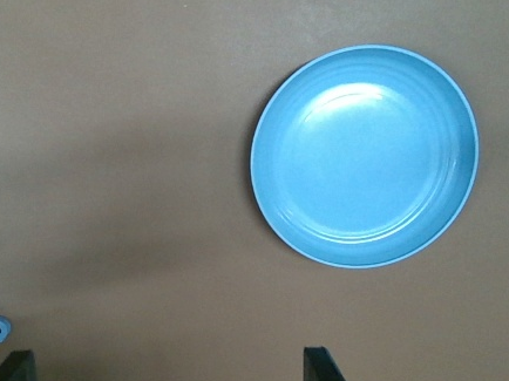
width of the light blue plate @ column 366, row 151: 8 in
